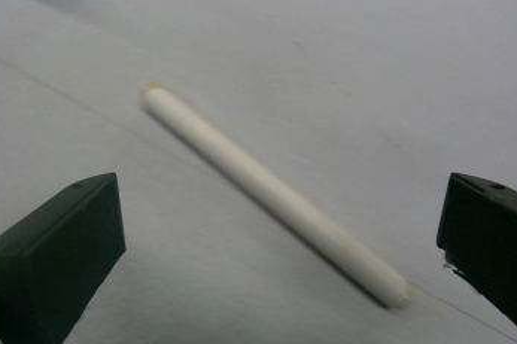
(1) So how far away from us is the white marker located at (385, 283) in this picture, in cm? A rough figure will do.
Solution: 12 cm.
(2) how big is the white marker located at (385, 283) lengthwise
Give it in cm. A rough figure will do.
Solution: 15 cm.
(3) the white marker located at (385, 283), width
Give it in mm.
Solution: 12 mm.
